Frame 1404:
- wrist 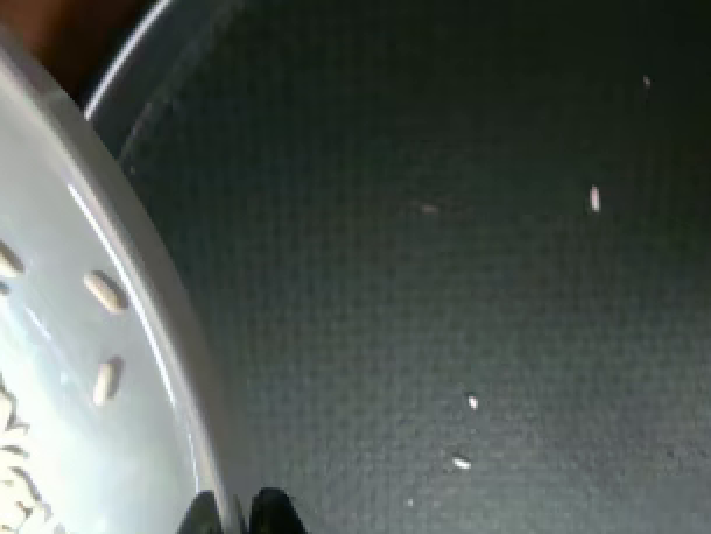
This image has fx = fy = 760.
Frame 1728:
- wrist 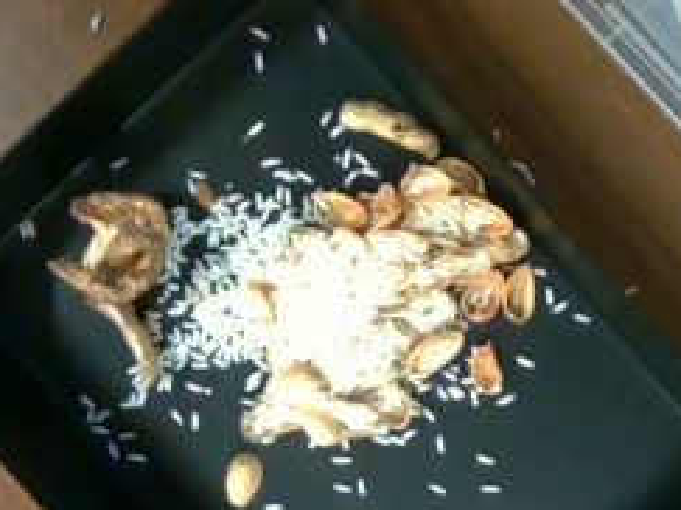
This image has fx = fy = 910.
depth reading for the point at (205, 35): 32 centimetres
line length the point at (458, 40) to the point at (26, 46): 16 centimetres
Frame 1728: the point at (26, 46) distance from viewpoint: 33 centimetres
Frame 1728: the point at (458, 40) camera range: 32 centimetres
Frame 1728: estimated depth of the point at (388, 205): 32 centimetres
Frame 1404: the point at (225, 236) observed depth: 22 centimetres
